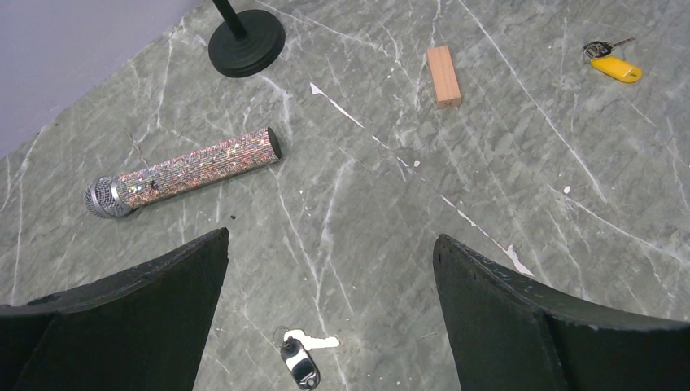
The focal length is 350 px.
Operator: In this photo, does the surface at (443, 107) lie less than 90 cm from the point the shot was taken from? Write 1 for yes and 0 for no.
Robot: 1
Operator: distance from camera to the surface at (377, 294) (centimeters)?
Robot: 33.1 cm
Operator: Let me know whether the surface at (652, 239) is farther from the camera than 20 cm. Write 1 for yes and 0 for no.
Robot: 1
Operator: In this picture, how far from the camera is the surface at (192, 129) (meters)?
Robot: 0.459 m
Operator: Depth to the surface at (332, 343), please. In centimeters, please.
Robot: 32.4 cm
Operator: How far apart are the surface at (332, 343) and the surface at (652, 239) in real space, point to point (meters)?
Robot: 0.293 m
